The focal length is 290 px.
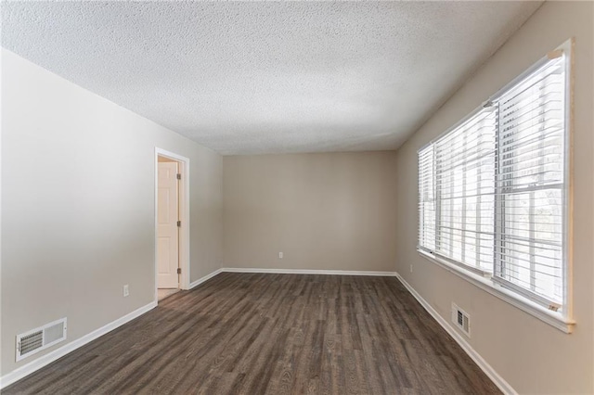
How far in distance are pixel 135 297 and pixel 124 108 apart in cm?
222

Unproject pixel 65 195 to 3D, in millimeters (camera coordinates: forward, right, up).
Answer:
(2570, -2050, 21)

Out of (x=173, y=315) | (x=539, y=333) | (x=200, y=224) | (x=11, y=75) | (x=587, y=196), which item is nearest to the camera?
(x=587, y=196)

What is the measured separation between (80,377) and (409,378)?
2.52 meters

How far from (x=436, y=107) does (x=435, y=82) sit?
0.72m

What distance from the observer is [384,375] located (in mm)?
2250

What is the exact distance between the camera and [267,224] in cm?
605

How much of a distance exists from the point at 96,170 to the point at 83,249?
2.59ft

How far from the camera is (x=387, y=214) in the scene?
5.68 metres

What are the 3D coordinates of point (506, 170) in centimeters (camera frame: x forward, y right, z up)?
(202, 146, 19)

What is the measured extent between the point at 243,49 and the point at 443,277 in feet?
9.70

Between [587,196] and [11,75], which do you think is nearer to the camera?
[587,196]

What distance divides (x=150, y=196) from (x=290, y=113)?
2.07 meters

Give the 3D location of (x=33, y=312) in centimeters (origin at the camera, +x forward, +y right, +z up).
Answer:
(228, -207, -90)

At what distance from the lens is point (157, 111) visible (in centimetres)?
343

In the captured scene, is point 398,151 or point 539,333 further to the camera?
point 398,151

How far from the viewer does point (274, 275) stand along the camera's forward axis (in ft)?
18.7

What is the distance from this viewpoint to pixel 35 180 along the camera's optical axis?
7.60ft

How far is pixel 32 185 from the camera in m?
2.29

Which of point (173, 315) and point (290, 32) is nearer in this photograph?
point (290, 32)

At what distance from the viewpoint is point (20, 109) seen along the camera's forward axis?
87.4 inches

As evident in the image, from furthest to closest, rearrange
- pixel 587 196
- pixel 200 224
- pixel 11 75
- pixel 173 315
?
1. pixel 200 224
2. pixel 173 315
3. pixel 11 75
4. pixel 587 196

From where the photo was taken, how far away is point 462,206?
279 centimetres
